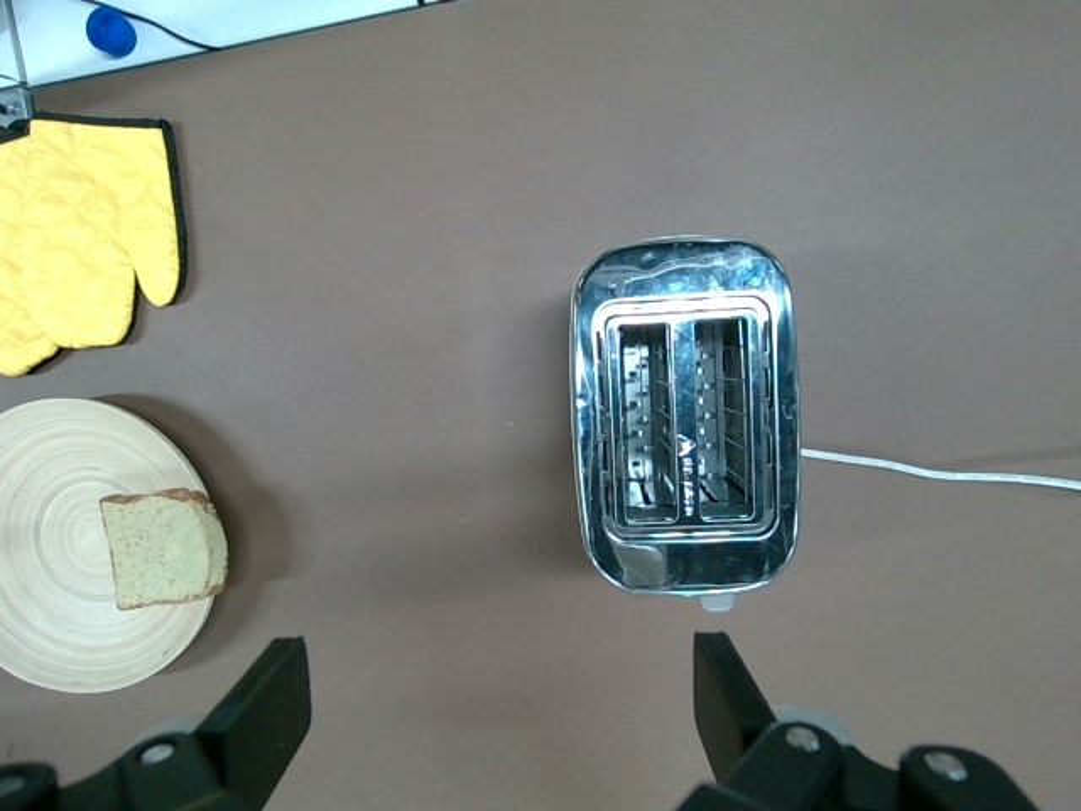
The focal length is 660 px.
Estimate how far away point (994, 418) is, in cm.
60.1
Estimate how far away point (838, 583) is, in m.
0.625
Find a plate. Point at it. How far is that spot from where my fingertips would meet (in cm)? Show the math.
Where the fingertips would meet: at (501, 646), depth ~ 16.4 cm
Plate: at (70, 451), depth ~ 66.2 cm
Ahead = object depth - fingertip depth = 66.2 - 16.4 = 49.8 cm
Right of the fingertips ~ -47.5 cm
Down from the fingertips ~ -1.5 cm
Distance = sqrt(ahead**2 + right**2 + down**2) = sqrt(49.8**2 + (-47.5)**2 + (-1.5)**2) = 68.8 cm
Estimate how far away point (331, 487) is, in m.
0.665
